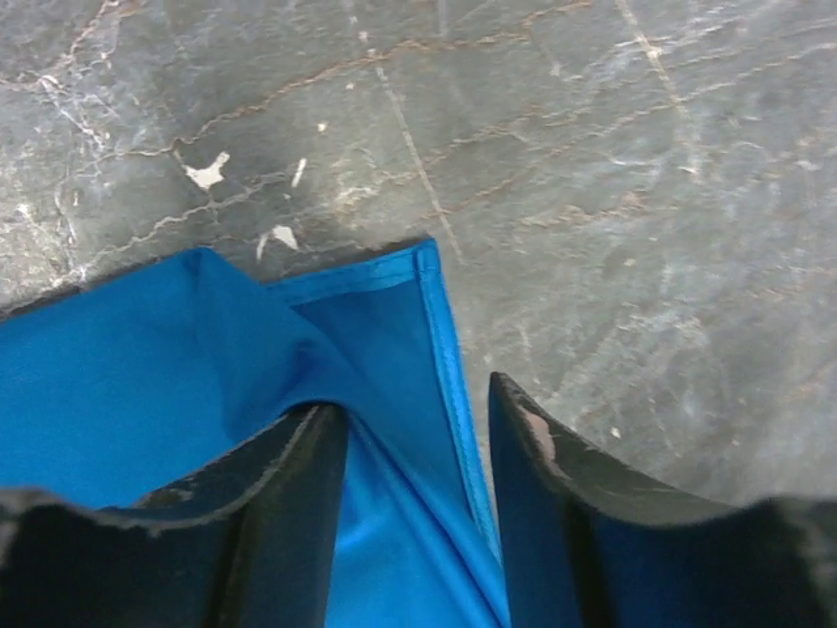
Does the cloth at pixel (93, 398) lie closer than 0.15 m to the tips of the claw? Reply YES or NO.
YES
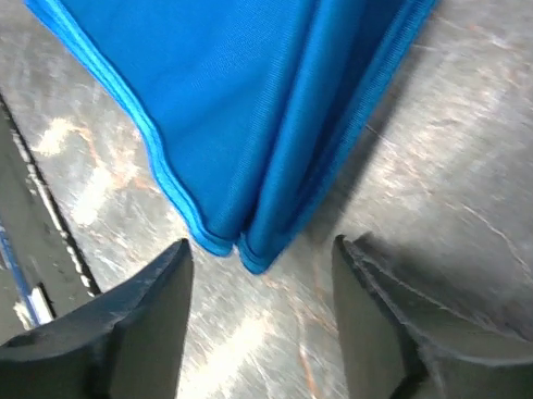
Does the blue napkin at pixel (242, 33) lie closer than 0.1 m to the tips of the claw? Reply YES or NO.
YES
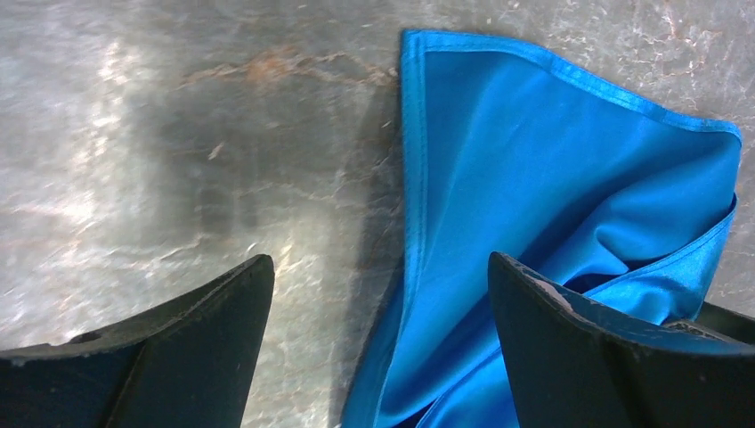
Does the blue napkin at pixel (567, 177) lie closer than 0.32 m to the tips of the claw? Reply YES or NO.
YES
